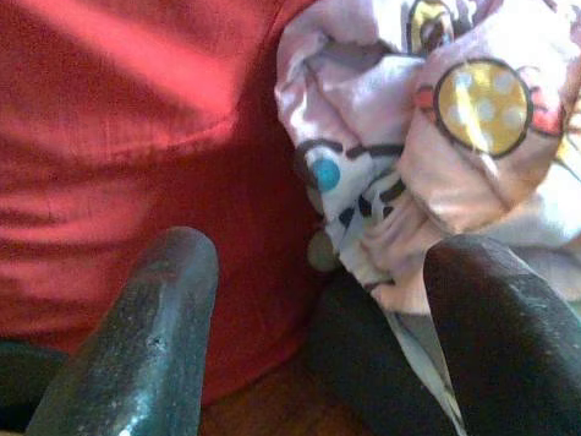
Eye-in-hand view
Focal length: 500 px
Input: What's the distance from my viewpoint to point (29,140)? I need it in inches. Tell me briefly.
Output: It's about 10.7 inches away.
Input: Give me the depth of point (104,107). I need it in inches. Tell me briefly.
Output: Its depth is about 11.2 inches.
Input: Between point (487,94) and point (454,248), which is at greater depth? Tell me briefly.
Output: point (487,94)
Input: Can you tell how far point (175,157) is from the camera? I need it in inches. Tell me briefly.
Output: Close to 14.4 inches.
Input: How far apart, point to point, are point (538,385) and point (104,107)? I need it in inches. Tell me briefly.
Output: roughly 10.8 inches
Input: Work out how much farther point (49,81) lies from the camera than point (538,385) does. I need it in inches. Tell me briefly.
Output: Something like 7.2 inches.
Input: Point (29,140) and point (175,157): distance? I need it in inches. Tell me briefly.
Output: Close to 4.4 inches.
